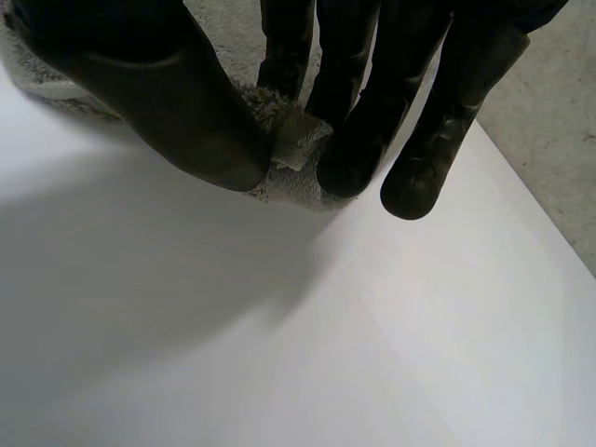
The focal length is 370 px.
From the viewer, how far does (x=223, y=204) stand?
16.3 cm

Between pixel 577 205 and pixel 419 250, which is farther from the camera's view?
pixel 577 205

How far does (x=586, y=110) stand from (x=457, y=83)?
58.1 cm

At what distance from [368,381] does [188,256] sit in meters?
0.10

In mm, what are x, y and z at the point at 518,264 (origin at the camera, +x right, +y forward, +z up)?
(228, 372, -45)

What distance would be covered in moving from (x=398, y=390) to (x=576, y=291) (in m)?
0.43

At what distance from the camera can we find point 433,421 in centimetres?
18.5

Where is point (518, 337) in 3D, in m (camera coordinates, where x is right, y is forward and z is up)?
(0.177, 0.289, -0.093)

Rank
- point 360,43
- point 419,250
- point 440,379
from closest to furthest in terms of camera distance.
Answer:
point 360,43 < point 440,379 < point 419,250

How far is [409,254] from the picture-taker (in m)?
0.24

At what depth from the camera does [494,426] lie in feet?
0.70

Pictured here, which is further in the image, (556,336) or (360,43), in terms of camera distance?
(556,336)

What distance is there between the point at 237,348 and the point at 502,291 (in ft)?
0.88

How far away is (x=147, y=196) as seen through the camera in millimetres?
141

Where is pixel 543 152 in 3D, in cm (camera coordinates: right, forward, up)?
(39.6, 57.9, 10.9)

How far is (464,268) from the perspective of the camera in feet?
0.94

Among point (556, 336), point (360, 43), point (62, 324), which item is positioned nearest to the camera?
point (62, 324)

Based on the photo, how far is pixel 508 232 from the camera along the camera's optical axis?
406 mm

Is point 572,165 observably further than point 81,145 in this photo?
Yes

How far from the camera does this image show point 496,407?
0.740 feet

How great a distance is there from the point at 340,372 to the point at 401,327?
5.7 cm

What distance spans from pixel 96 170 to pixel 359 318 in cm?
13.5

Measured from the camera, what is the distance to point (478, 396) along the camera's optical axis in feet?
0.72
